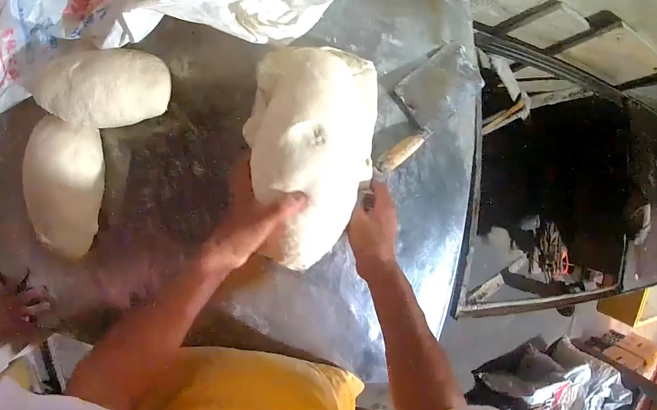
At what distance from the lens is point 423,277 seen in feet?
1.98

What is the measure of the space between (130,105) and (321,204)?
295 millimetres

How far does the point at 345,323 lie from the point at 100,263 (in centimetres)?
42.9

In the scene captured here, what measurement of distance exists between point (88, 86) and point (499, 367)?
194.4 cm

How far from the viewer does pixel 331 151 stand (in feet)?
1.34

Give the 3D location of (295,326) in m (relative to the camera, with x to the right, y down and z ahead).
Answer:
(-0.050, 0.205, 0.558)

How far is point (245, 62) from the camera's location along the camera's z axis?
53.0 cm

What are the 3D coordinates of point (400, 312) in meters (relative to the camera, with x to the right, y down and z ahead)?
(0.095, 0.137, 0.424)

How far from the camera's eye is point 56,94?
35.9 cm

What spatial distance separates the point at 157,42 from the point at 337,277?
19.50 inches

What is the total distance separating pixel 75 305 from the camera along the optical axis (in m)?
0.46

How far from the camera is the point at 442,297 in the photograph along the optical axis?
23.95 inches

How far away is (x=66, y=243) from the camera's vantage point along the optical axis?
0.41 m

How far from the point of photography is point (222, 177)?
1.761 ft

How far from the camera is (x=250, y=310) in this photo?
0.55 meters

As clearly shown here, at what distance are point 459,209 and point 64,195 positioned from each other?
649mm

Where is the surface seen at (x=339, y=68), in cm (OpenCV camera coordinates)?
(1.8, -17.7, 42.9)

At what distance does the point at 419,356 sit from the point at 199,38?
0.58 meters
